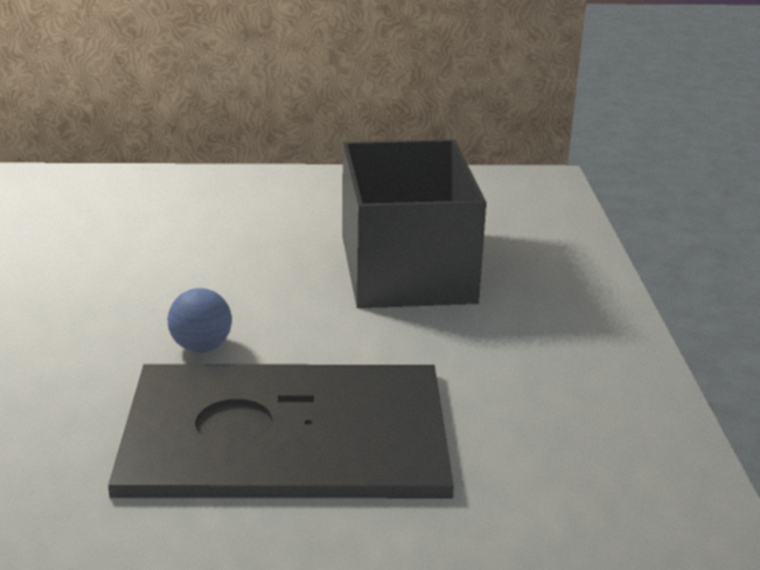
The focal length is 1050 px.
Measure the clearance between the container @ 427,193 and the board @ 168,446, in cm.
8.5

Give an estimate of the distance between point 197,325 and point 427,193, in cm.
25.4

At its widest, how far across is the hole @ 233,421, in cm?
4.6

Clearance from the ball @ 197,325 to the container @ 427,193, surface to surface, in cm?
9.7

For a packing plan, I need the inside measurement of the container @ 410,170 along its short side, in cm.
8.3

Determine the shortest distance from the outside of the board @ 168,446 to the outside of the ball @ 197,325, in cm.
1.4

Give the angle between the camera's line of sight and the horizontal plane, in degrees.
29

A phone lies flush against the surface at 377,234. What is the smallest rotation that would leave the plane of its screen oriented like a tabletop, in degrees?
90

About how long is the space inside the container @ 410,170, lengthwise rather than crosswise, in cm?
11.4

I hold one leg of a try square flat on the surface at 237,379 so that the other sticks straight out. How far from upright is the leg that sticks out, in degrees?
0

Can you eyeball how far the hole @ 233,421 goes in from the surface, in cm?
0.5

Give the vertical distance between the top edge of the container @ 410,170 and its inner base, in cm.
7.8

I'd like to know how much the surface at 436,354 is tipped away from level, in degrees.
0

